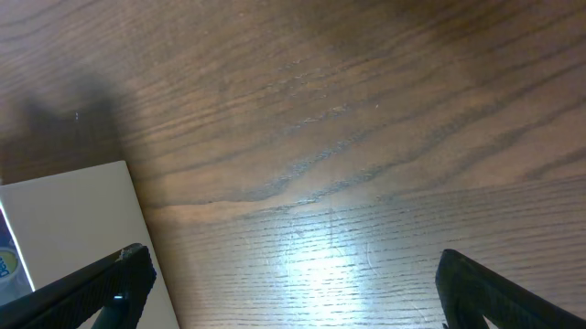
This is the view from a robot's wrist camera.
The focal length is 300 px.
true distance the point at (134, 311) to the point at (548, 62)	0.217 m
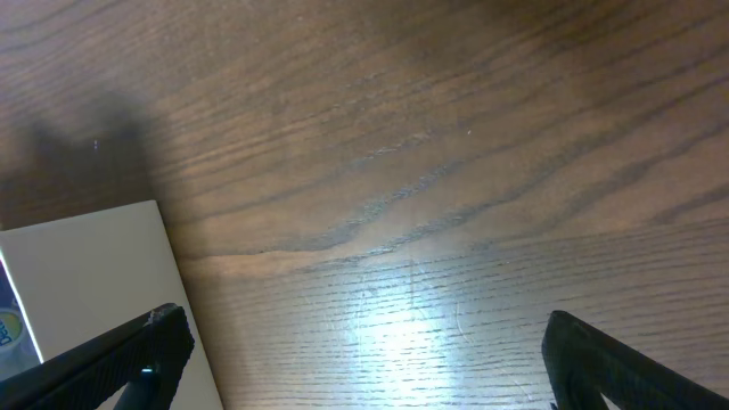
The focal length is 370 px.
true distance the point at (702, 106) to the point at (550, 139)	0.058 m
